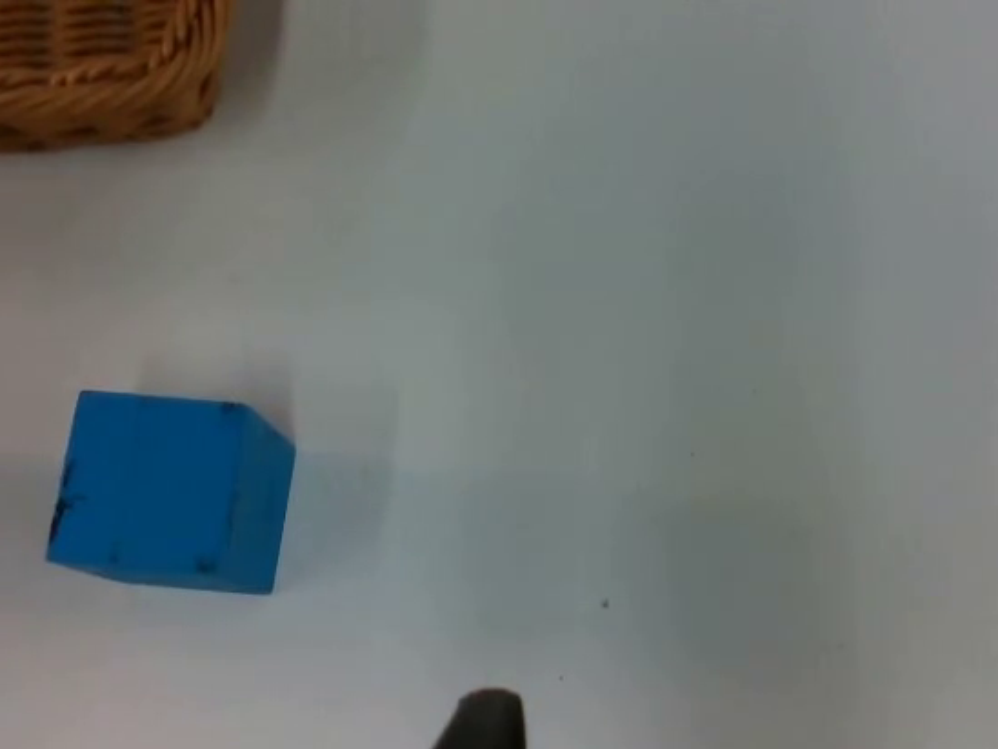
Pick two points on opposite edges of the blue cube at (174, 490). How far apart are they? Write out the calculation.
Real size ≈ 6.6 cm
Endpoints: (62, 477), (287, 505)
Size in the image = √((287 − 62)² + (505 − 477)²) = 227 px
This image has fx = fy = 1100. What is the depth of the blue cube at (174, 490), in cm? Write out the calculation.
Depth = focal length × real size / size in the image = 1100 × 6.6 / 227 = 32.0 cm
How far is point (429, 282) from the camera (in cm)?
37.3
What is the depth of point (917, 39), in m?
0.388
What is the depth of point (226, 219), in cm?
38.1
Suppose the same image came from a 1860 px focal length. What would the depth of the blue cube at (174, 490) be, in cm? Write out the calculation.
Depth = focal length × real size / size in the image = 1860 × 6.6 / 227 = 54.1 cm
